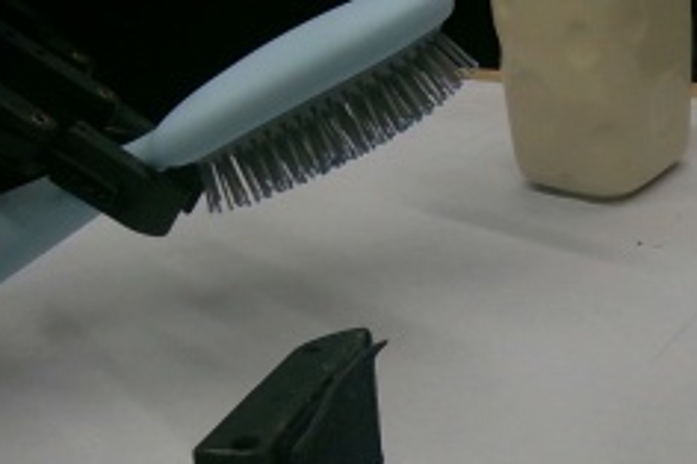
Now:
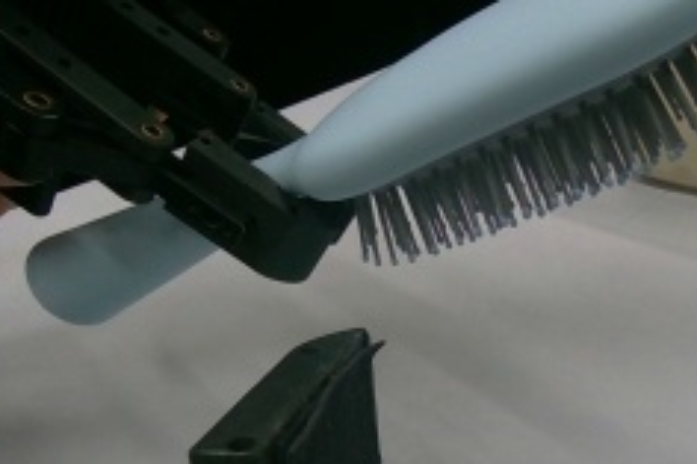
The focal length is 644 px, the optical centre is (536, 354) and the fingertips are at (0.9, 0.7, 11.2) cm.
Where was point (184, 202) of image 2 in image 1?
[66, 172]
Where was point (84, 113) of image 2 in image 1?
out of view
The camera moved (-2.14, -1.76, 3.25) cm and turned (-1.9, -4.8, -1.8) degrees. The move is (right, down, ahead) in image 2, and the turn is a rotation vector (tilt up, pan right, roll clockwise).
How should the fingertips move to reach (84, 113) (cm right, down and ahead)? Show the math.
In image 1: out of view, so can't triangulate
Estimated depth ≈ 14.5 cm
Right of the camera = (x - centre x) * depth / focal length = (84 - 536) * 14.5 / 644 = -10.2 cm
Down from the camera = (y - centre y) * depth / focal length = (113 - 354) * 14.5 / 644 = -5.4 cm
From the fingertips = (right, down, depth) - fingertips = (-10.2, -5.4, 14.5) - (0.9, 0.7, 11.2) = (-11.1, -6.1, 3.3) cm
Between the fingers? no
